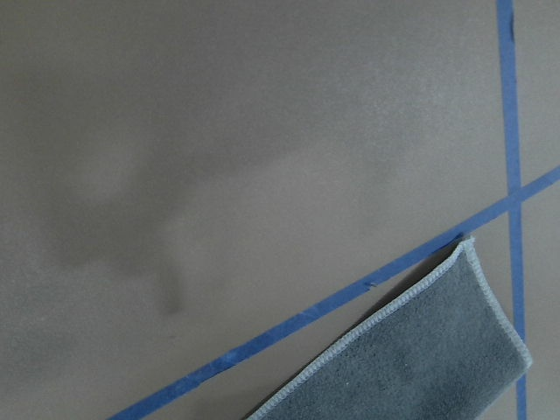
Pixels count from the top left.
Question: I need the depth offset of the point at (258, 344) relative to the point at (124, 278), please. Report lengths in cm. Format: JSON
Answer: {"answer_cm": 3.7}

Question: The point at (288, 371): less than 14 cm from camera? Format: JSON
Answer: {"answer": false}

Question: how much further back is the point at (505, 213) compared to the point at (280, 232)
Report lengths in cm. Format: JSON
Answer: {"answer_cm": 5.4}

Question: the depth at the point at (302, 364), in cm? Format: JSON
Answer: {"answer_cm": 21.7}

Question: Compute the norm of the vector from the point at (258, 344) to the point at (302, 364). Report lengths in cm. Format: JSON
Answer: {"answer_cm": 3.1}

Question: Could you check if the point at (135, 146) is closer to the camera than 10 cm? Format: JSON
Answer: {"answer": false}

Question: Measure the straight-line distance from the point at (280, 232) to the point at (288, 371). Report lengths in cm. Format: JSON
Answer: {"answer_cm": 8.1}

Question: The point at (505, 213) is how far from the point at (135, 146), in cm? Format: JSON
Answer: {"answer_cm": 20.9}

